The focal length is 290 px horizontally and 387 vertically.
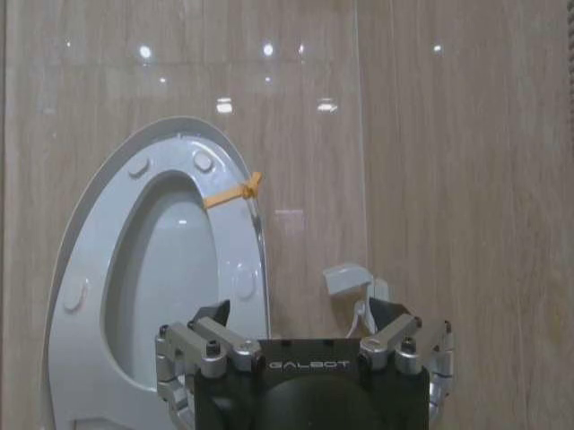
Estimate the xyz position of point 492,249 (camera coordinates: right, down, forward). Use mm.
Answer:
(254, 28, 363)

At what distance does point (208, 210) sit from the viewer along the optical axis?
0.568 meters

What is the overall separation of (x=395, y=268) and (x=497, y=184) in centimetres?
34.2

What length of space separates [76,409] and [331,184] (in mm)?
695

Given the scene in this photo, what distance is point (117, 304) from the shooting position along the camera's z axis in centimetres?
53.2

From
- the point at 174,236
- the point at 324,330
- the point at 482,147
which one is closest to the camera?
the point at 482,147

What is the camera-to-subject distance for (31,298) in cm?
80.5

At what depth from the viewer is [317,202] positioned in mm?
870

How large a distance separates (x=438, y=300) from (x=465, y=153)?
7.60 inches

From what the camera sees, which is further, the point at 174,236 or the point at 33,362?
the point at 33,362

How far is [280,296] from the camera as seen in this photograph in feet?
2.809

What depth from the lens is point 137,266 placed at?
0.574 meters

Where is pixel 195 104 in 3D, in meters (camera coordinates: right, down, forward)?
(-0.285, -0.263, 0.883)

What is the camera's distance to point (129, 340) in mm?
541

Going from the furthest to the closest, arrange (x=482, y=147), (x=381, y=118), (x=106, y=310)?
(x=381, y=118) > (x=106, y=310) > (x=482, y=147)

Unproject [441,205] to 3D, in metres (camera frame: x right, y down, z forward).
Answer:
(0.250, -0.017, 0.477)

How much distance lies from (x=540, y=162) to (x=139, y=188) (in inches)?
24.49

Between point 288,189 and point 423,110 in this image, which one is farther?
point 288,189

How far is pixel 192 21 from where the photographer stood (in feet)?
2.913

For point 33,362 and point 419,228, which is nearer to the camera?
point 419,228

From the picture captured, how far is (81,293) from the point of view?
0.504 metres

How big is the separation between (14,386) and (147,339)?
52.8 centimetres

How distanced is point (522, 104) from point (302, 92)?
65.4 cm
